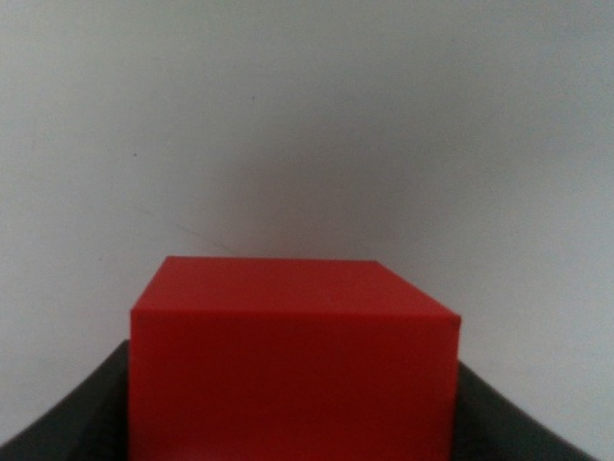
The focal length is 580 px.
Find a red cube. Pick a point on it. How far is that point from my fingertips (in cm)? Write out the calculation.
Where the fingertips would meet: pixel (276, 383), depth ≈ 11.9 cm
Red cube: pixel (293, 351), depth ≈ 9.3 cm
Ahead = object depth - fingertip depth = 9.3 - 11.9 = -2.6 cm
Right of the fingertips ≈ 0.1 cm
Down from the fingertips ≈ -1.2 cm
Straight-line distance = √(ahead² + right² + down²) = √((-2.6)² + 0.1² + (-1.2)²) = 2.9 cm
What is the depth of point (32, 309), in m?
0.166
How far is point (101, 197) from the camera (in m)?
0.160
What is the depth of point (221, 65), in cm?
15.6
